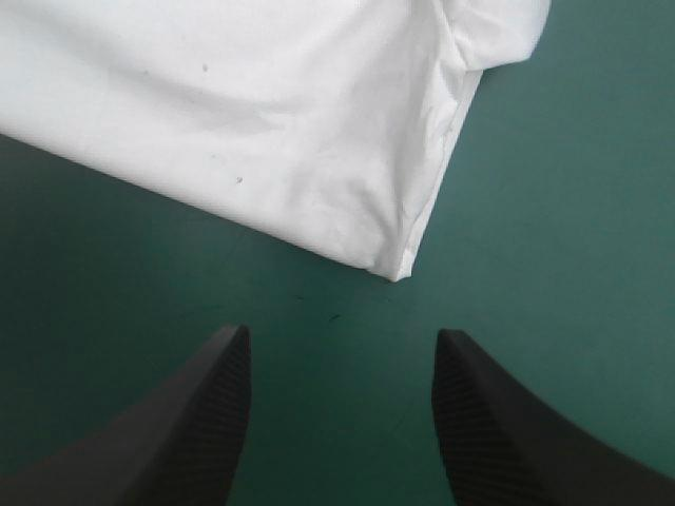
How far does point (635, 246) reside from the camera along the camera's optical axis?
252mm

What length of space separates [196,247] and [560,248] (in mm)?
173

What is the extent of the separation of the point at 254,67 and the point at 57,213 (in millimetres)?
112

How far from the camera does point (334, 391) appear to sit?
25.5 centimetres

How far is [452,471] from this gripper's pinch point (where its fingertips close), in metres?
0.03

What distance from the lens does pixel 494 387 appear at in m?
0.09

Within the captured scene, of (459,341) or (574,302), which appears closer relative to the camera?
(459,341)

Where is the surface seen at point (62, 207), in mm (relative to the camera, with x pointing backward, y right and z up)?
(-240, -125, 10)

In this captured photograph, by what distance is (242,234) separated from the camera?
244 mm

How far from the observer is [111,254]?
0.24m

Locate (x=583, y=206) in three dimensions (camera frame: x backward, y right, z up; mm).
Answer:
(-249, 117, 11)

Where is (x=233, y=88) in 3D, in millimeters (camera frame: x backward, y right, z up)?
(-233, -46, 63)

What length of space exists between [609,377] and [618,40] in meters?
0.16

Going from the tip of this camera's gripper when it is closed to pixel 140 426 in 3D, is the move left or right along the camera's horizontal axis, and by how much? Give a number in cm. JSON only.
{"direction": "left", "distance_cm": 3.0}

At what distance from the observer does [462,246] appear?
249mm

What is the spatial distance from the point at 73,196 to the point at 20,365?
3.32 inches

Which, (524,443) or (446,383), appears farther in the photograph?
(446,383)

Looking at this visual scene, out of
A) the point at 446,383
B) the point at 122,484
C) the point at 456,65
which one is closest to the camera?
the point at 122,484

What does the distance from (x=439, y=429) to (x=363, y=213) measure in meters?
0.13

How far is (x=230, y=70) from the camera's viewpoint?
23.2 cm

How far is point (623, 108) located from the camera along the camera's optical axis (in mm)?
243

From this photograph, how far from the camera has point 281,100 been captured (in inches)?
9.22

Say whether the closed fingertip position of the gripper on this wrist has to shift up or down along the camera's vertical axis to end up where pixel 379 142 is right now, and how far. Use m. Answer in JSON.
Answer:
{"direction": "up", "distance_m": 0.071}

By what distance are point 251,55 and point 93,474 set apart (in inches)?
7.82

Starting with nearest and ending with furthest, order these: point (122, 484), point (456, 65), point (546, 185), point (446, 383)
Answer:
1. point (122, 484)
2. point (446, 383)
3. point (456, 65)
4. point (546, 185)

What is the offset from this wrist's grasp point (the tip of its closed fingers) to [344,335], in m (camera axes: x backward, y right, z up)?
(-0.130, 0.003, -0.020)
